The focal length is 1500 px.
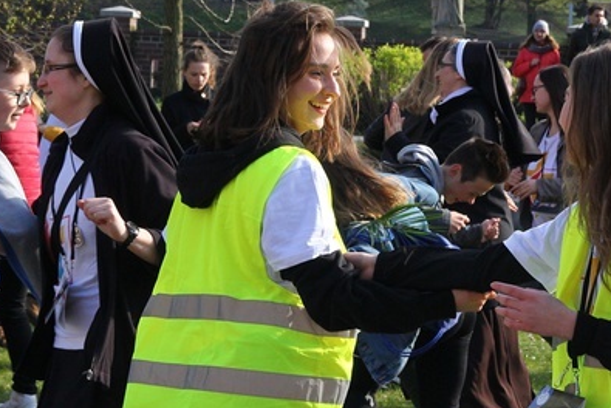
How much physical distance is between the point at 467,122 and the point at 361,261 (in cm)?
388

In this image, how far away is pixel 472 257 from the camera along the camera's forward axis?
11.3 ft

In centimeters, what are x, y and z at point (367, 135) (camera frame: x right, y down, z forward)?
(36, -40, 879)

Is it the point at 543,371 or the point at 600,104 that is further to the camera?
the point at 543,371

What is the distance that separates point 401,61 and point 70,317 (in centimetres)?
2060

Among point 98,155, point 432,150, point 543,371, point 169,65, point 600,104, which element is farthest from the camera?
point 169,65

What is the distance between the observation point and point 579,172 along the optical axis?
3.45 metres

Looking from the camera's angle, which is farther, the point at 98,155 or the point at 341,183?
the point at 341,183

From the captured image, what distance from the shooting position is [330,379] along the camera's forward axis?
3.47 m

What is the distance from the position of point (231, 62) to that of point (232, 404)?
0.83 metres

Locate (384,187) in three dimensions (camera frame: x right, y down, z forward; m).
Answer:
(0.27, -0.06, 5.23)

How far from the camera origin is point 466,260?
341 centimetres

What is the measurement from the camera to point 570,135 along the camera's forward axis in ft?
11.3

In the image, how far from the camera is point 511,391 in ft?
25.2

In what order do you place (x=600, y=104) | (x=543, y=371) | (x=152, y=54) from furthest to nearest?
(x=152, y=54) > (x=543, y=371) > (x=600, y=104)

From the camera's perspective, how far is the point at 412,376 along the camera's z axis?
698cm

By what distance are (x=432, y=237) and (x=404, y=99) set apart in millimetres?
4483

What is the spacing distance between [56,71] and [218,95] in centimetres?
104

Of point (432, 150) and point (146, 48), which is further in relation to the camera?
point (146, 48)

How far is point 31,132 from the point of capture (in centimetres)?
849

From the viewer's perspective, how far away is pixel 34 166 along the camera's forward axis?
27.9ft

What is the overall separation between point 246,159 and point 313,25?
0.37 meters

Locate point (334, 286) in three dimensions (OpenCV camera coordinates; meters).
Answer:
(0.06, 0.18, 3.29)
